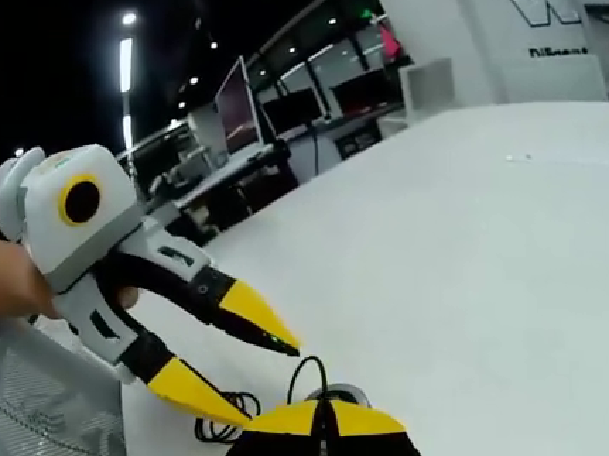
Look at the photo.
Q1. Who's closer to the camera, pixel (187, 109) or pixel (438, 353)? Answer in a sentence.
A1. Measured from the camera, the closer of pixel (187, 109) and pixel (438, 353) is pixel (438, 353).

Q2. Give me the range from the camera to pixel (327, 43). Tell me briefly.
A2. In camera coordinates, pixel (327, 43) has a depth of 316.5 centimeters.

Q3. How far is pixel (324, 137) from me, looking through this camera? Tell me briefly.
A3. The depth at pixel (324, 137) is 192.7 centimeters.

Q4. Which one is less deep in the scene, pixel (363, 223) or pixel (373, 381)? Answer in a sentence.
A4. The nearer to the camera, of pixel (363, 223) and pixel (373, 381), is pixel (373, 381).

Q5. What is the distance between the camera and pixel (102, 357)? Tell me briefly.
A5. The range from the camera to pixel (102, 357) is 11.0 centimeters.

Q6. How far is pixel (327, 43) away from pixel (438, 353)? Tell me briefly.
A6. Pixel (327, 43) and pixel (438, 353) sit about 382.3 centimeters from each other.

